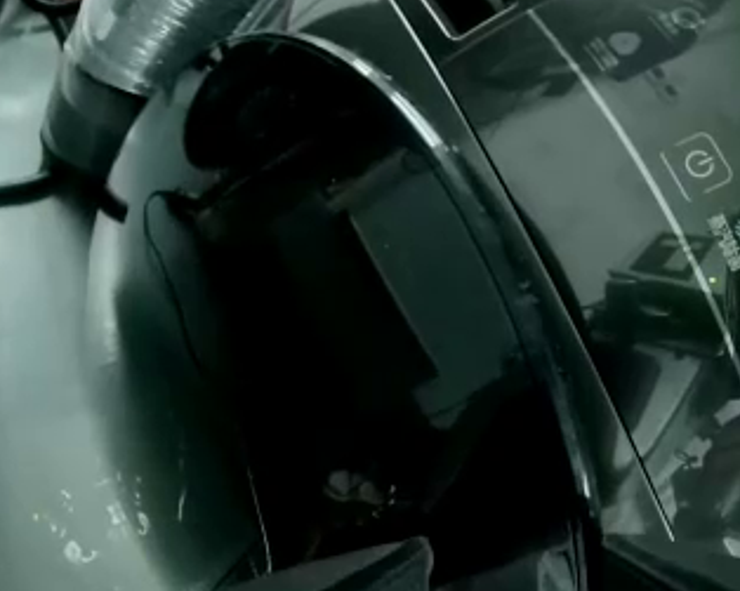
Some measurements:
Tell me the distance from the camera to the point at (597, 90). Reply in plain English.
It's 9.9 centimeters away.
Can you tell how far the point at (694, 109) is from the camera? Reply in plain English.
The camera is 7.8 centimeters from the point at (694, 109).
What's the range from the camera to the point at (606, 274)? Reply in plain English.
The point at (606, 274) sits about 9.5 centimeters away.
Between the point at (734, 340) and the point at (512, 180), which is further from where the shot was taken? Reply in plain English.
The point at (512, 180) is the farther one.
Where along the depth axis is the point at (696, 123), counting from the camera? Reply in plain English.
Somewhere near 7.8 centimeters.
Looking at this photo, what's the depth of the point at (566, 83)? Reply in plain English.
Roughly 10.5 centimeters.
